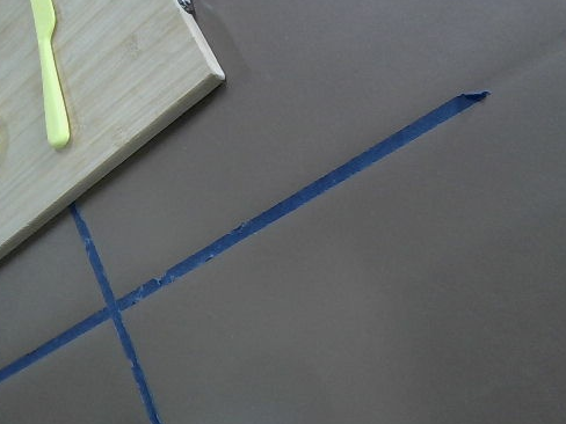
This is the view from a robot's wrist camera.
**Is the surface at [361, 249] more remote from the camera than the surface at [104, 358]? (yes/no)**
no

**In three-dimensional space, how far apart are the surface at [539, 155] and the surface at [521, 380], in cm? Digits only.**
13.1

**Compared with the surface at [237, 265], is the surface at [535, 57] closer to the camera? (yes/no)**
yes

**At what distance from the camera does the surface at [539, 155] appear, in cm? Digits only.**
30.9

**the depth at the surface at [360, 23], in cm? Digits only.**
35.6

